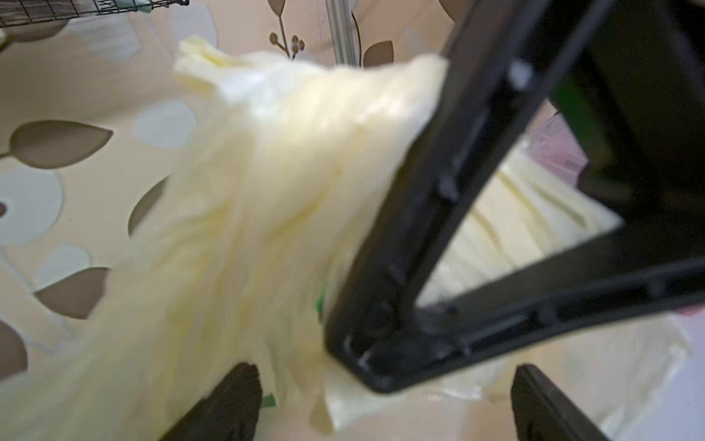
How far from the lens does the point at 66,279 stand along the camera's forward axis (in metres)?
0.430

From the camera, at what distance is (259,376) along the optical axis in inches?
4.01

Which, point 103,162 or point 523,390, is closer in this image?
point 523,390

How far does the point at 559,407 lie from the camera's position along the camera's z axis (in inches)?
2.82

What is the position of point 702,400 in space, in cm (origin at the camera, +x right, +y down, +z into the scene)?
(32.3, 15.6, 26.1)

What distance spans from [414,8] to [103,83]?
1.555 feet

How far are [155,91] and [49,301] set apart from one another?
268mm

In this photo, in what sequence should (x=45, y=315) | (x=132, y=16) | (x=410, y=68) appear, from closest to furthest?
(x=410, y=68)
(x=132, y=16)
(x=45, y=315)

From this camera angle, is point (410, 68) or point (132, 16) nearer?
point (410, 68)

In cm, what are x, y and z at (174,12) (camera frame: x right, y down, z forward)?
(-23.0, -25.6, 42.6)

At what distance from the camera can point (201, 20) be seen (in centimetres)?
45.3

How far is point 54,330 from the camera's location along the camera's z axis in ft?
1.432

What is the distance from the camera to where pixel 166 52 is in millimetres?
434

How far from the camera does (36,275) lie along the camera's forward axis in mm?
408

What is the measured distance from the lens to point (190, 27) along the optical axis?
44.6 centimetres

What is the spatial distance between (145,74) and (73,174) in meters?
0.139

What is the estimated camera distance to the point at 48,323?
43.0 cm

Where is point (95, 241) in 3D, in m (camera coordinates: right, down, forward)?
(-0.322, 0.022, 0.440)

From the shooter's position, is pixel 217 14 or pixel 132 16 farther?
pixel 217 14

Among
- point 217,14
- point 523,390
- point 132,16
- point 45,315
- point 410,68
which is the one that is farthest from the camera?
point 217,14

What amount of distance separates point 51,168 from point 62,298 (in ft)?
0.496

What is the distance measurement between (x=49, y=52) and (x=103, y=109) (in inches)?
2.56

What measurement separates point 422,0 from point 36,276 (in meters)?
0.649
